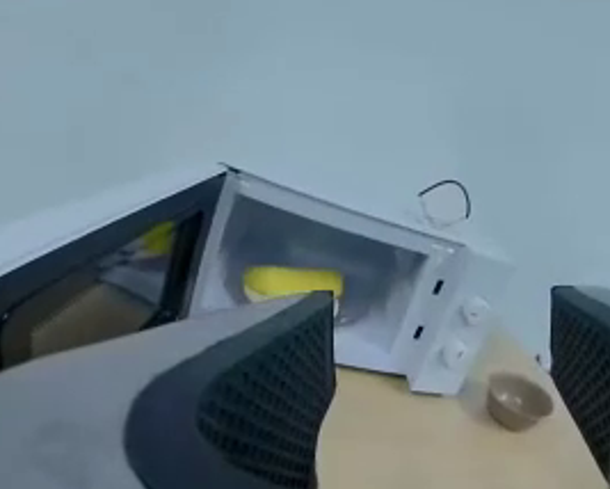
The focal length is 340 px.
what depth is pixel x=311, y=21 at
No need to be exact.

31 inches

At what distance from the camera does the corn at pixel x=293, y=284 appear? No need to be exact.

21 inches

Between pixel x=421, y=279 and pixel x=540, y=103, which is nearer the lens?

pixel x=421, y=279

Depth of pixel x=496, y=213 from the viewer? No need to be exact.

37 inches

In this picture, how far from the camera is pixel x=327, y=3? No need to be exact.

30 inches

